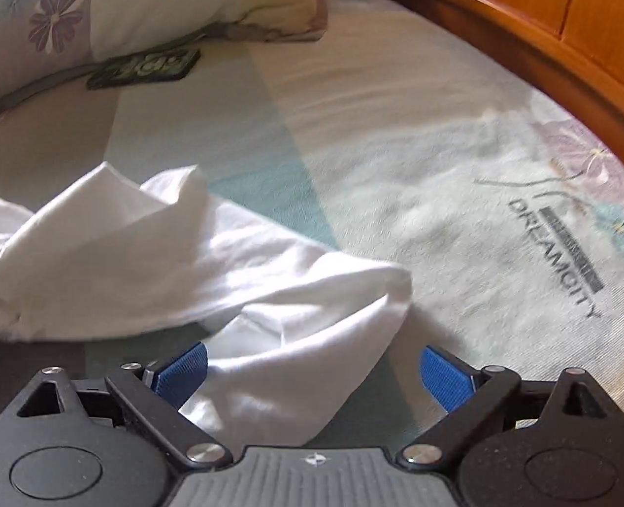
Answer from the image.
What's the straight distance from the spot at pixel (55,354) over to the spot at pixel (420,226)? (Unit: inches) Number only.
9.9

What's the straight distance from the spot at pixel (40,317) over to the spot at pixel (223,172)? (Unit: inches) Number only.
6.8

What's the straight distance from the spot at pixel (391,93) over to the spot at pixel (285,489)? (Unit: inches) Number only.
14.3

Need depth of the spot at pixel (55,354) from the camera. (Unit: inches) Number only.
7.3

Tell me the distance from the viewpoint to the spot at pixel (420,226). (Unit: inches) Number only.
9.1

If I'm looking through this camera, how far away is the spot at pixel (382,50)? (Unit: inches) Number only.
16.3

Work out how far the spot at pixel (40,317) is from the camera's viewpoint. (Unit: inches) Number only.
7.2

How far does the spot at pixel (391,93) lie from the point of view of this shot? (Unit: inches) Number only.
13.4

